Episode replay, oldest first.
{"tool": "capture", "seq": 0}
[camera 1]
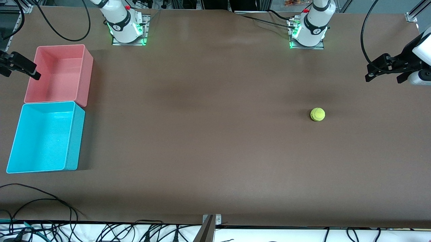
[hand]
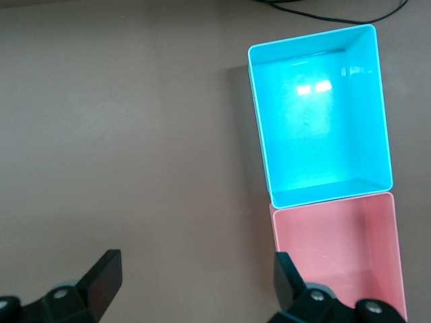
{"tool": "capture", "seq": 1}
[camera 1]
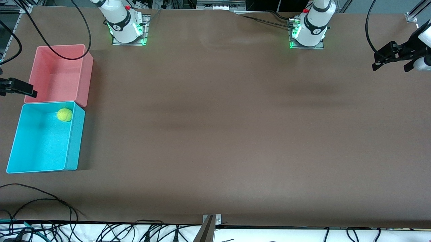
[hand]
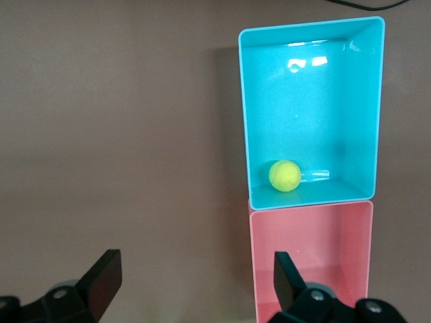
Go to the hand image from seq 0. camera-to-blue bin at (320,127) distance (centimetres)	60.1
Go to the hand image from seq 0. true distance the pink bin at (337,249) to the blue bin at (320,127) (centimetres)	29.4
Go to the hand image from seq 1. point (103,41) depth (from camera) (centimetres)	51.6
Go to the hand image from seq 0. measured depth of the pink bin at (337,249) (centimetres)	62.2
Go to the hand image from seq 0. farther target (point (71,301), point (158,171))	point (158,171)
